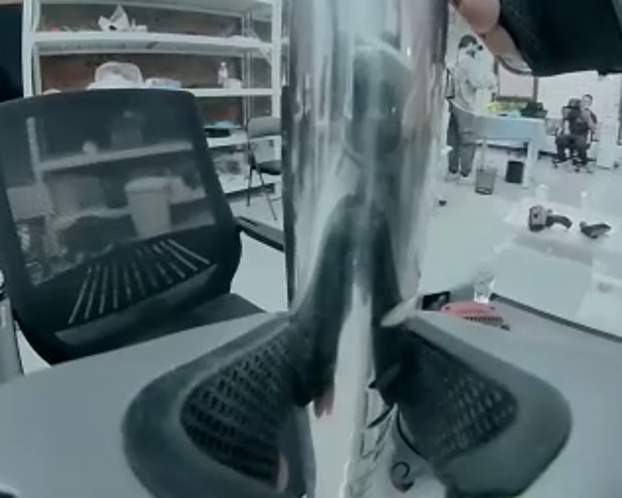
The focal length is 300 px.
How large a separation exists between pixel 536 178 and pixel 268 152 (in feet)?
12.582

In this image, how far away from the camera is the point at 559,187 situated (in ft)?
10.427

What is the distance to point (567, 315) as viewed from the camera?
3.860 ft

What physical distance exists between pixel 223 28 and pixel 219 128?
3.939ft

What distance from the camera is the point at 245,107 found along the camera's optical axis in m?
2.972

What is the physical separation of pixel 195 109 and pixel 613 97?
6255mm

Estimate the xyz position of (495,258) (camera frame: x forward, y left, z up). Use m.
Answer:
(1.830, -1.225, -0.116)

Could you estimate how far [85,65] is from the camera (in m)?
1.947

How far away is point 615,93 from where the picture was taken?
10.062 feet

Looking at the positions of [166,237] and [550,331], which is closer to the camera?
[166,237]

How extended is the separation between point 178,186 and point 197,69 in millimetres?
2642

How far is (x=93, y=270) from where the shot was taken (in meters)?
0.543

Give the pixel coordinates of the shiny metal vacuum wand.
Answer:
(355, 162)

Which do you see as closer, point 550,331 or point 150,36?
point 550,331

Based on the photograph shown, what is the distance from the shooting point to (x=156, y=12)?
2071mm

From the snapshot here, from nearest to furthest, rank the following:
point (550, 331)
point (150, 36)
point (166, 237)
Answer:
point (166, 237), point (550, 331), point (150, 36)

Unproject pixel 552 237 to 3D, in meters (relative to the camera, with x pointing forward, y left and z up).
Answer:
(1.128, -1.084, -0.003)

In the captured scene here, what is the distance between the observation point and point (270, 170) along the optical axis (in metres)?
2.375
